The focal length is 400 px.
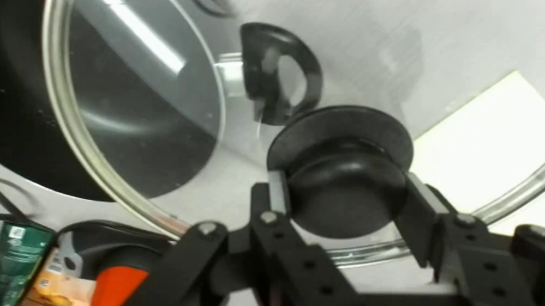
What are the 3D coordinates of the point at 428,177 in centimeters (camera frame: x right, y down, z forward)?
(18.4, 2.9, 47.7)

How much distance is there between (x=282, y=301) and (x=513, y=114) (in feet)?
1.309

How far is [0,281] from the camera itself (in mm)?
593

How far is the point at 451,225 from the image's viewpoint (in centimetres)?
12.5

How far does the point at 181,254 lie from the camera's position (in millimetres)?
107

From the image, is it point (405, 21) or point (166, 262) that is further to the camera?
point (405, 21)

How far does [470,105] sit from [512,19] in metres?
0.090

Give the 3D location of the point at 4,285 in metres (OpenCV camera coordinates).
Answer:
(-0.401, 0.198, 0.594)

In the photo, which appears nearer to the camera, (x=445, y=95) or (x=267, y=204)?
(x=267, y=204)

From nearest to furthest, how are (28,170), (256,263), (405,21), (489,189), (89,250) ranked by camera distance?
1. (256,263)
2. (405,21)
3. (28,170)
4. (489,189)
5. (89,250)

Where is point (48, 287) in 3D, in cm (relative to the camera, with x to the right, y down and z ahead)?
(-36.3, 21.8, 64.4)

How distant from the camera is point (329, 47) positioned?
0.380m

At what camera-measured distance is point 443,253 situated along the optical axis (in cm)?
12.9

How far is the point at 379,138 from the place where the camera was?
160 millimetres

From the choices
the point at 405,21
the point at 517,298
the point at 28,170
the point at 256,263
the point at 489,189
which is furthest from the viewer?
the point at 489,189

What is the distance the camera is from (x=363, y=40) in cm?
37.3

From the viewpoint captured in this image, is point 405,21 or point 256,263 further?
point 405,21

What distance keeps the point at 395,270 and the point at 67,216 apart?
49.6 cm

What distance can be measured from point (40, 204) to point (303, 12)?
0.468 meters

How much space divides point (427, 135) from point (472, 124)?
1.78 inches

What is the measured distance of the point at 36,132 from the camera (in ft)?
1.358

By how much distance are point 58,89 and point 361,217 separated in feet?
0.461

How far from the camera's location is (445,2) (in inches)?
13.58
